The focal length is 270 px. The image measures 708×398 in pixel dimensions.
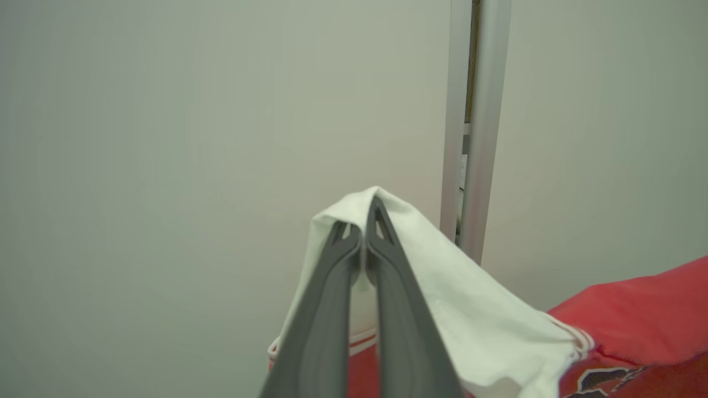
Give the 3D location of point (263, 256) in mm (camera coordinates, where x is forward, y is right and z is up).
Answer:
(412, -138, -101)

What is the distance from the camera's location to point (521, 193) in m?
0.438

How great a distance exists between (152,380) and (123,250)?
25.6 cm

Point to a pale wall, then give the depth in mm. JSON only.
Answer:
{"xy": [166, 138], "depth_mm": 350}

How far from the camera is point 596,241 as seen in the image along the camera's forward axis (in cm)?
48.5

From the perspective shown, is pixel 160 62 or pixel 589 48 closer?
pixel 160 62

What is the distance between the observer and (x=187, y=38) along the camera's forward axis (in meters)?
0.325

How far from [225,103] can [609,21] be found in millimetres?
577

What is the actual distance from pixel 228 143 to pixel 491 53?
0.394m

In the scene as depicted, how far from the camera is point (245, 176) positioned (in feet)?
1.234

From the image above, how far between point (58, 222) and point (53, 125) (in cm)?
13.7

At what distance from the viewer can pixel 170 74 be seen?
33.2 cm

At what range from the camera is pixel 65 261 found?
0.376 metres

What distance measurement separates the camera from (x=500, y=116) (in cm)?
40.5

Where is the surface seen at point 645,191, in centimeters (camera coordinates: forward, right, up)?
(47.0, 53.5, -0.2)

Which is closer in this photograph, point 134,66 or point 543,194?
point 134,66

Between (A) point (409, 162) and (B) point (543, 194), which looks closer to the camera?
(A) point (409, 162)

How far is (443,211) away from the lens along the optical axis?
0.431 meters
